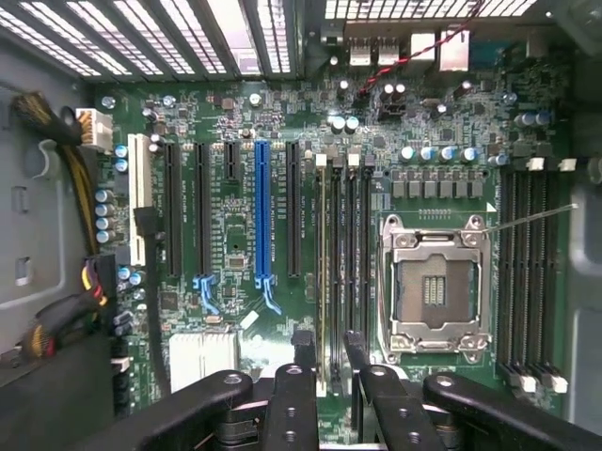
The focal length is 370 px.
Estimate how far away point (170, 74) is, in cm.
23.8
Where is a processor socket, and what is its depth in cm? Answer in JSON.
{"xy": [435, 274], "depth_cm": 25.0}
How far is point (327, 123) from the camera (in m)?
0.250
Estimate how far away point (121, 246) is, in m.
0.254
